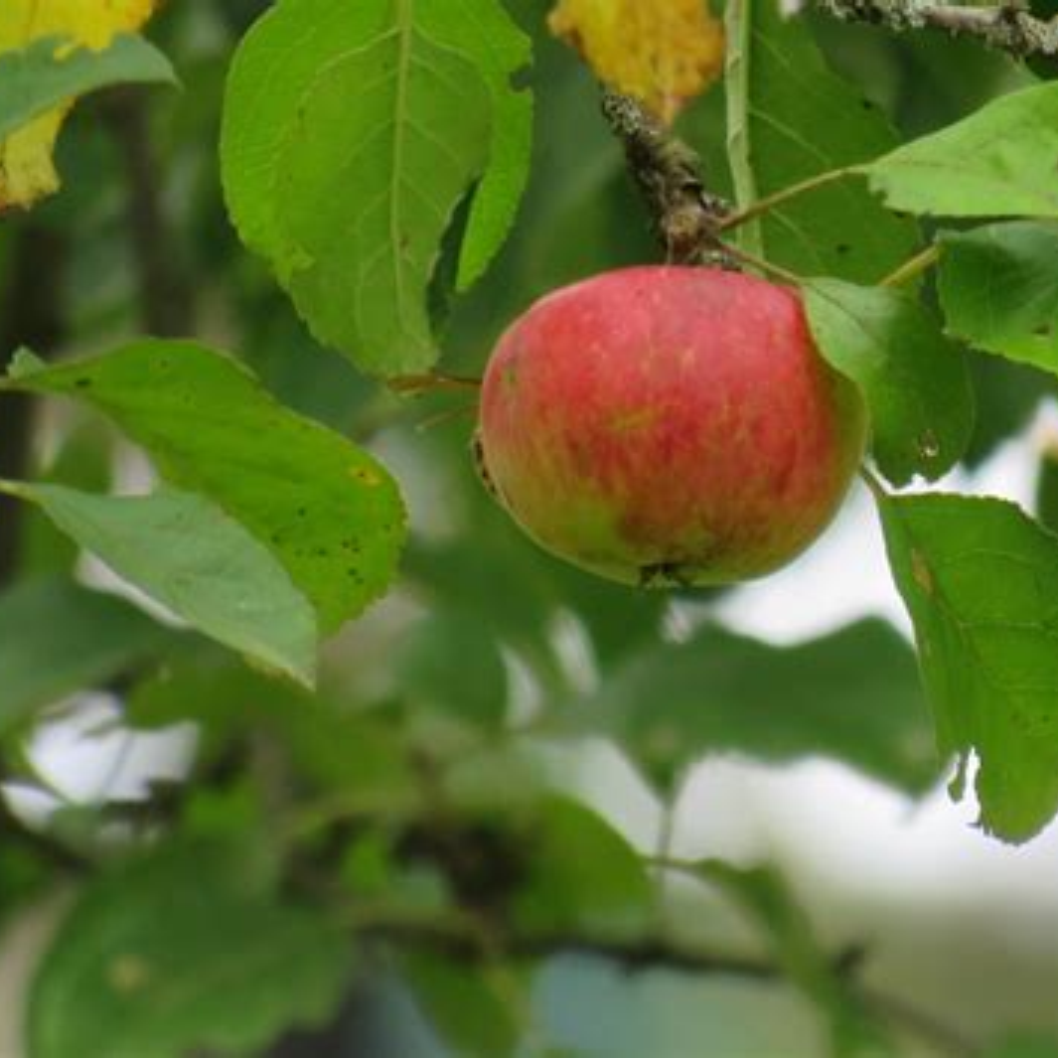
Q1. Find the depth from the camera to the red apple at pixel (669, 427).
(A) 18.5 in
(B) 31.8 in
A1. B

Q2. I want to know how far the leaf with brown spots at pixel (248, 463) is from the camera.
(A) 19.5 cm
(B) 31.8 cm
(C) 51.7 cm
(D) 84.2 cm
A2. D

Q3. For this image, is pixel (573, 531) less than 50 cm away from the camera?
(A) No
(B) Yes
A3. A

